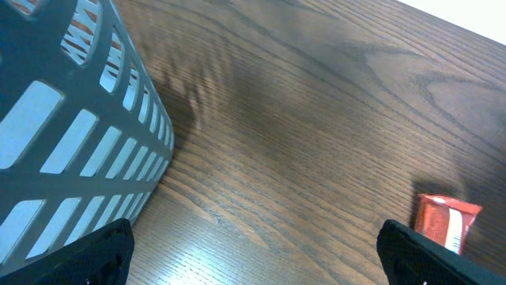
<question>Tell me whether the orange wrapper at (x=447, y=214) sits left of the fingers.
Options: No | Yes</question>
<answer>No</answer>
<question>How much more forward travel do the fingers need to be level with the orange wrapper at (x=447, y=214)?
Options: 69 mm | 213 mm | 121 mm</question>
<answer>121 mm</answer>
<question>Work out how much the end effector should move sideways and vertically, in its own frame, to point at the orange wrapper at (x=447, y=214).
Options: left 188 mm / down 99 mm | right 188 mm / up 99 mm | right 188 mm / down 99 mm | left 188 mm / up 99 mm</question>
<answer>right 188 mm / down 99 mm</answer>
